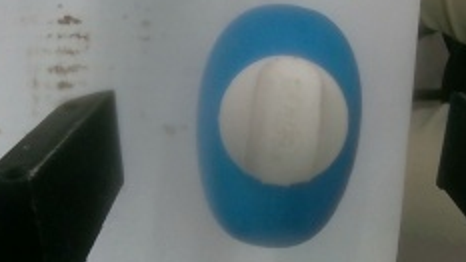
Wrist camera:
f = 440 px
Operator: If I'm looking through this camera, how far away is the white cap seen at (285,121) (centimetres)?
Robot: I'd estimate 10.2 cm.
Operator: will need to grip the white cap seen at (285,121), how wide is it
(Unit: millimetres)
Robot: I'd estimate 32 mm.
